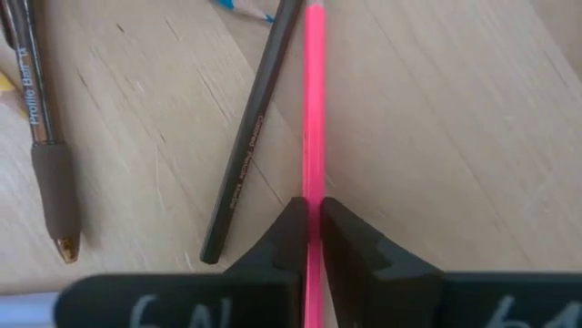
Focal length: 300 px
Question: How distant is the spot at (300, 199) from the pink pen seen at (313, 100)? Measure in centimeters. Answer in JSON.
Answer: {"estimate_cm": 3.4}

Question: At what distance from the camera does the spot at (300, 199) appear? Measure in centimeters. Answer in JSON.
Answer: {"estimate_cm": 10.0}

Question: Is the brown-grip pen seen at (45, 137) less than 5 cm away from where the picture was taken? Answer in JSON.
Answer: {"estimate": false}

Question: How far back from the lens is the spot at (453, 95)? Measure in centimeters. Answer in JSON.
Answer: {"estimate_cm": 10.1}

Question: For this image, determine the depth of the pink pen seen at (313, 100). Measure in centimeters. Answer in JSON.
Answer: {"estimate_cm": 10.2}

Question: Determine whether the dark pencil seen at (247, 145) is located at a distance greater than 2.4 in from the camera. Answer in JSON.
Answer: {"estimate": true}

